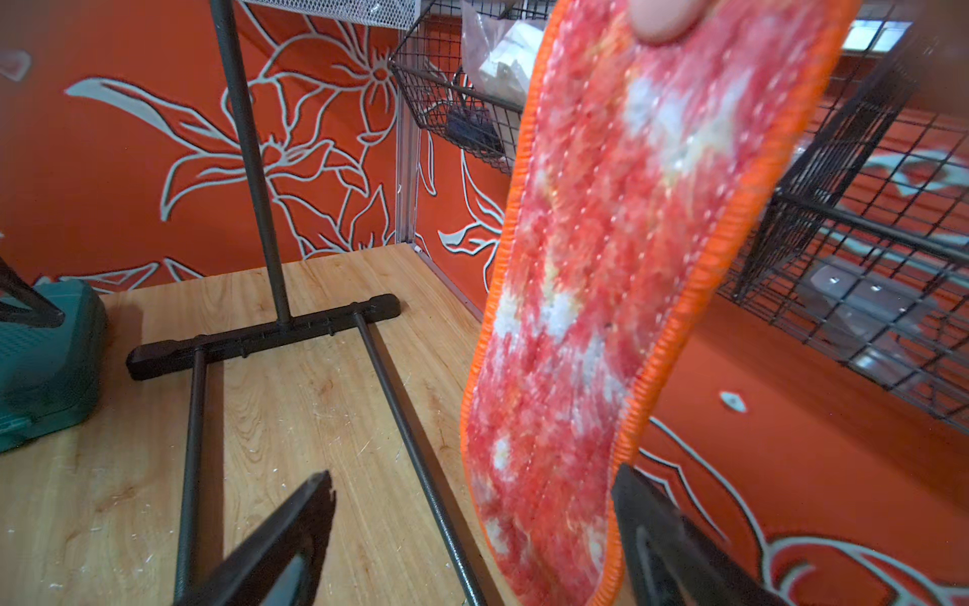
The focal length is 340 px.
Left or right: which way must the jaws travel to line up with the insole?
right
How far up or down in the gripper frame must the TCP shift to be aligned with the insole (millimetres)? Number only. Use signs: + is up.
84
Depth reading at the insole (millimetres)? Number only.
101
